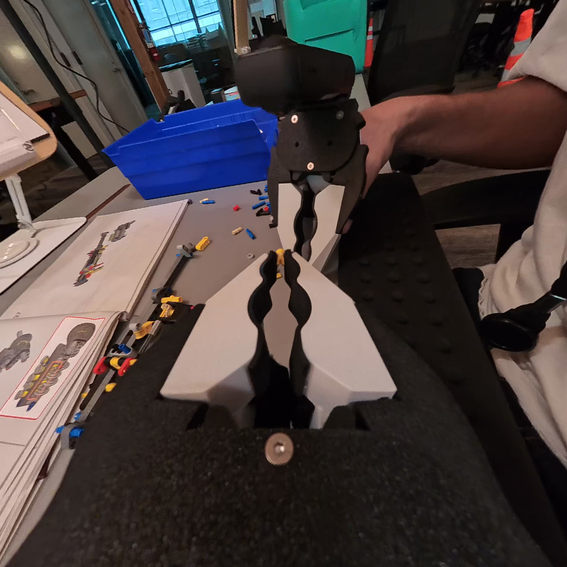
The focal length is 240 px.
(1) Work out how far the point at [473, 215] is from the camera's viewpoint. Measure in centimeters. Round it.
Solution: Approx. 31 cm.
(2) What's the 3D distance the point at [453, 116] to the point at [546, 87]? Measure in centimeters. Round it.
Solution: Approx. 9 cm.
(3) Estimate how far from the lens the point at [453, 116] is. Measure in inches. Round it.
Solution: Approx. 10 in.
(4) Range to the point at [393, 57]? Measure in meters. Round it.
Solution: Approx. 0.99 m.
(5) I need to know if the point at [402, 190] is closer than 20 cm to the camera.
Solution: No.
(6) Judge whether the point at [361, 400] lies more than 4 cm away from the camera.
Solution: Yes.
